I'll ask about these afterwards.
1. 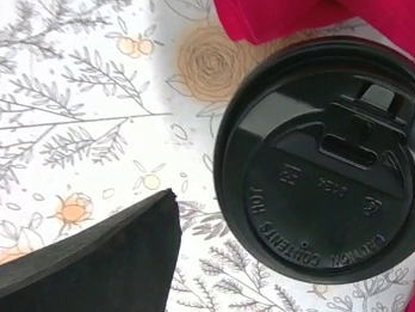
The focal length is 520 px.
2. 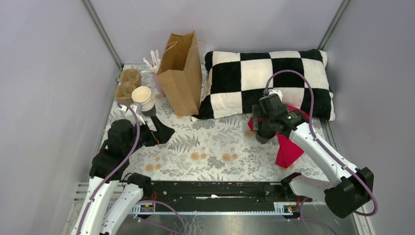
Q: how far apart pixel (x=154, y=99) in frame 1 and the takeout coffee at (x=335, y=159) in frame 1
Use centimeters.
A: 15.1
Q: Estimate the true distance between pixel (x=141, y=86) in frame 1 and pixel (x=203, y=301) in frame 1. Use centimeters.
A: 13.3
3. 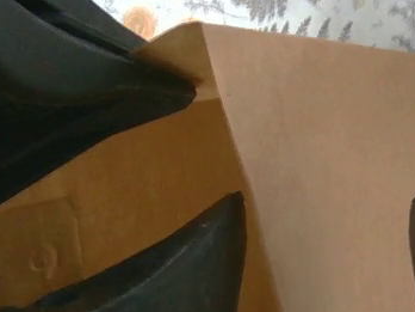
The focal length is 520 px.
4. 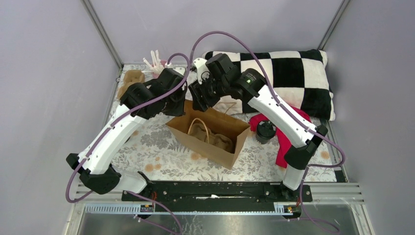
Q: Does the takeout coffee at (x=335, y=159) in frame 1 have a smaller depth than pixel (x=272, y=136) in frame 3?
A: No
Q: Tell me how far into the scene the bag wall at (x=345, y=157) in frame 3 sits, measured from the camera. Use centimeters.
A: 18.4
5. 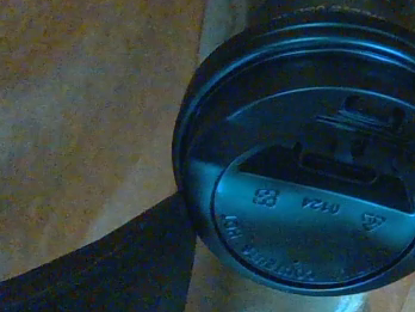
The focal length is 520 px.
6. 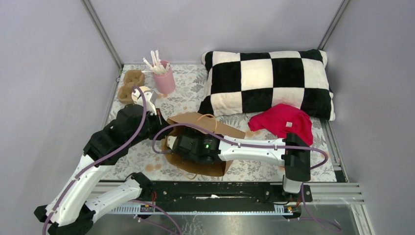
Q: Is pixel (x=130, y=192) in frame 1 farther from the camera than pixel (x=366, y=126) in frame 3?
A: Yes
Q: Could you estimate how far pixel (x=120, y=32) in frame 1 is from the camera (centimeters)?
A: 29.4
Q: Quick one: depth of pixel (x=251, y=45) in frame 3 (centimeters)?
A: 14.4
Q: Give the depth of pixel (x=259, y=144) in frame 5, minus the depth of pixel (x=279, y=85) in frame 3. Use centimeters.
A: -3.6
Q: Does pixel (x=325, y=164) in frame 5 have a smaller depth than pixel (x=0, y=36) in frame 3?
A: No
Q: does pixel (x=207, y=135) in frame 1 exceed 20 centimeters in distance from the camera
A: Yes
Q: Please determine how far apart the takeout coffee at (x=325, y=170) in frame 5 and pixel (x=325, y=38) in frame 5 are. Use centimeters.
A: 3.0
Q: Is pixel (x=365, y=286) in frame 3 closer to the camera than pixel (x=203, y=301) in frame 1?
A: Yes
